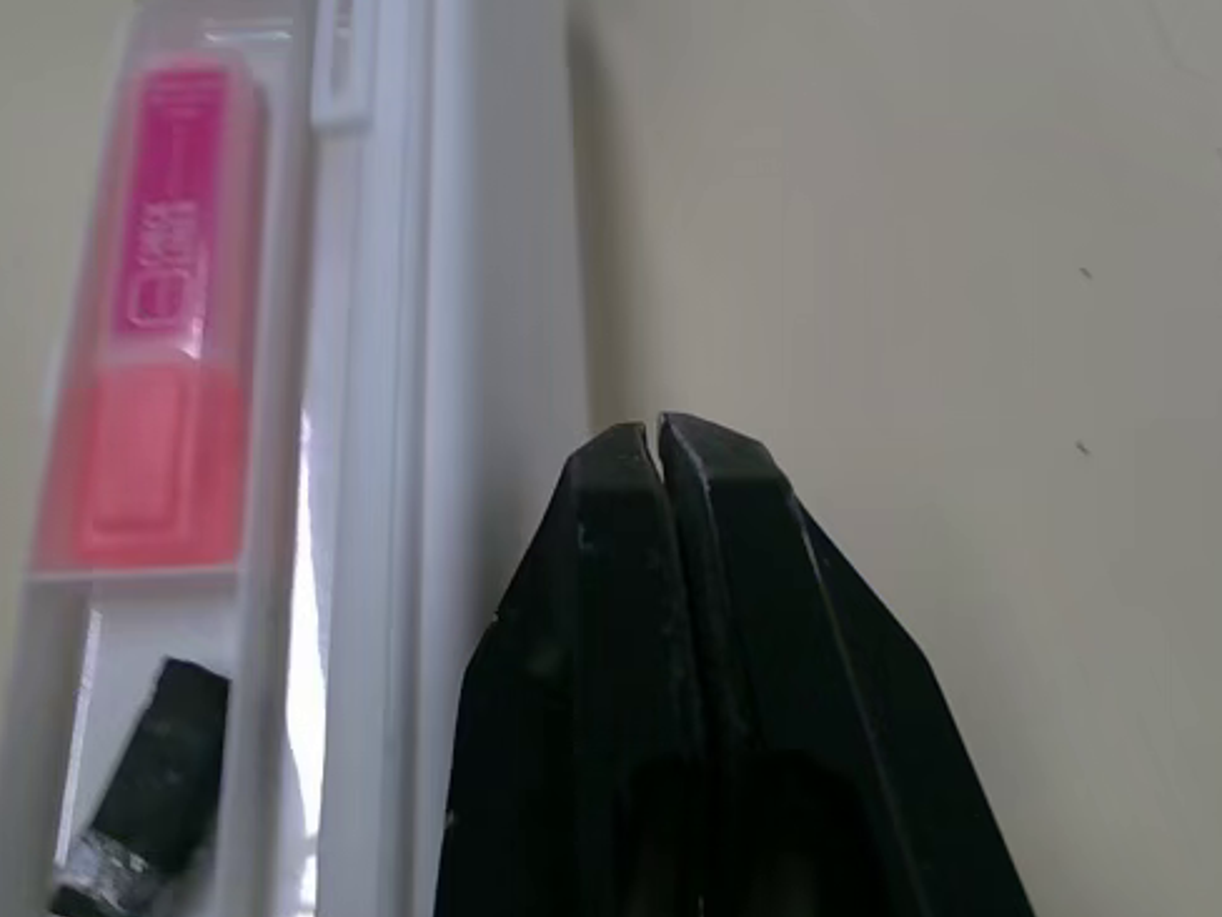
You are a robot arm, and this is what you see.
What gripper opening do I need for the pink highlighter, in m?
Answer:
Looks like 0.03 m.
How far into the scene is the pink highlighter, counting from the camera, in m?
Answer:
0.18 m from the camera.
